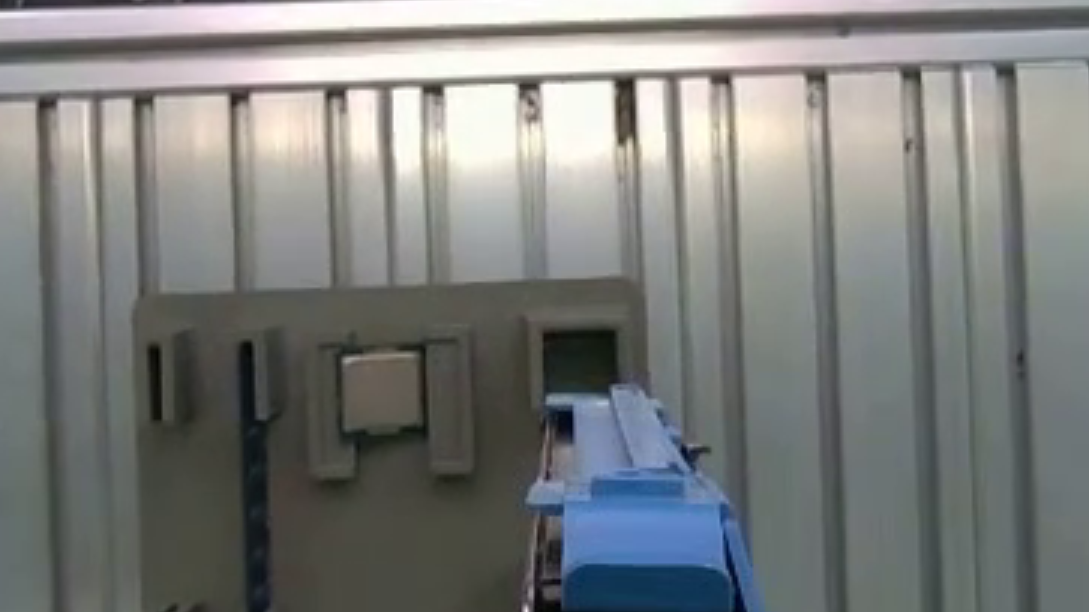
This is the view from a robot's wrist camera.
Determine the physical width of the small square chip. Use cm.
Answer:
Just about 3 centimeters.
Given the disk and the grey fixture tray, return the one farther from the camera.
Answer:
The grey fixture tray, by depth.
